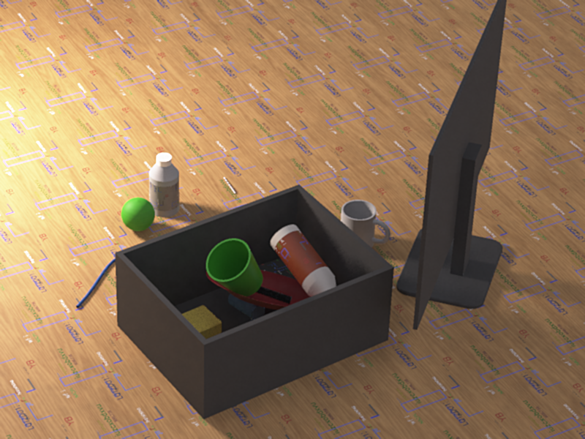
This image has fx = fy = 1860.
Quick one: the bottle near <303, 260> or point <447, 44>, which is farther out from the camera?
Point <447, 44>.
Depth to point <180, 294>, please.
3.5 meters.
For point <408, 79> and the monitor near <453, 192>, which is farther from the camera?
Point <408, 79>.
